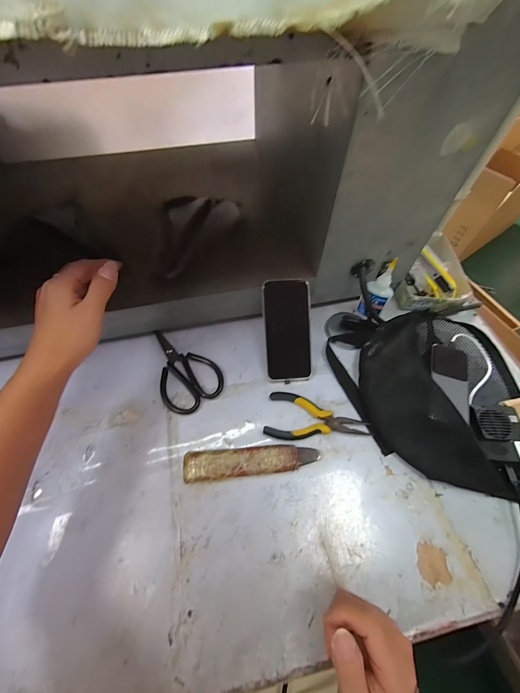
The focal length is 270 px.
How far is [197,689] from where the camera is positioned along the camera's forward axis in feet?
0.919

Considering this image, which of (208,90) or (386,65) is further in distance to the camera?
(208,90)

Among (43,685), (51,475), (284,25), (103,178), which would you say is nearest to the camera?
(284,25)

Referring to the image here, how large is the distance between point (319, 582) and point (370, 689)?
0.315 feet

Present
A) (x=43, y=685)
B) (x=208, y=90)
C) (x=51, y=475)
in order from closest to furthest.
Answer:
(x=43, y=685) → (x=51, y=475) → (x=208, y=90)

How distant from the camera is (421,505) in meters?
0.361

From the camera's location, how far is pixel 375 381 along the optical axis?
41.2 centimetres

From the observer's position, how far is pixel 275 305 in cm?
43.9

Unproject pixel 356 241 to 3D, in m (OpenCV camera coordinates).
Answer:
(0.145, -0.157, 0.406)

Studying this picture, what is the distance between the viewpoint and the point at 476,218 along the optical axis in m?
1.414

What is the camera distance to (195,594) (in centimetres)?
31.9

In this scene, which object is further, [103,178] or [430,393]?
[103,178]

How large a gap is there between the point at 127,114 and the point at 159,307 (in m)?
0.598

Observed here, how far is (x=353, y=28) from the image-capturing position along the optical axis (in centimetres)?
21.7

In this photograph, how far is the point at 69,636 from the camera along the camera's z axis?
0.999ft

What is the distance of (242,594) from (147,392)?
299 mm

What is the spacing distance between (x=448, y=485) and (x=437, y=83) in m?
0.464

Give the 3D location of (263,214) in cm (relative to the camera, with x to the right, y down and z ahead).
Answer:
(0.6, -25.4, 51.8)

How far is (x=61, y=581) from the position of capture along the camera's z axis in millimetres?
328

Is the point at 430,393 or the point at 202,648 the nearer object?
the point at 202,648

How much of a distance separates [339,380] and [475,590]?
0.958 feet

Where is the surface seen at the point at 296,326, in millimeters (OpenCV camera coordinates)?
(60, -33, 443)

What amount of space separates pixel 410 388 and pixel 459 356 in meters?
0.100
